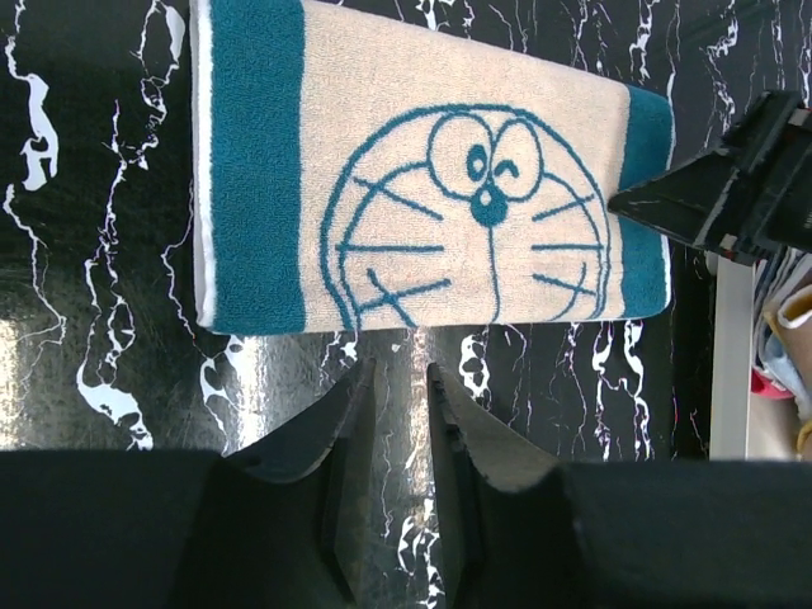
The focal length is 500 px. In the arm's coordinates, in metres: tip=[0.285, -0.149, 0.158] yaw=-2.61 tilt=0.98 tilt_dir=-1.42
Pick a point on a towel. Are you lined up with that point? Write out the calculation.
Towel: pixel (399, 174)
Going straight down, the gripper lands at: (276, 344)
Offset right in the image ≈ 0.061 m
Offset up in the image ≈ 0.098 m
Image right, in the arm's axes = (cos(yaw), sin(yaw)) = (cos(-2.61), sin(-2.61)) = (-0.862, -0.507)
Image up, in the arm's axes = (-sin(yaw), cos(yaw)) = (0.507, -0.862)
Move = offset right * image right + offset up * image up = 0.061 * (-0.862, -0.507) + 0.098 * (0.507, -0.862) = (-0.003, -0.115) m
Goal = tip + move = (0.285, -0.149) + (-0.003, -0.115) = (0.282, -0.264) m
Distance to move = sqrt((-0.003)^2 + (-0.115)^2) = 0.115 m
Lined up (within 0.02 m)? 0.115 >= 0.02, so no
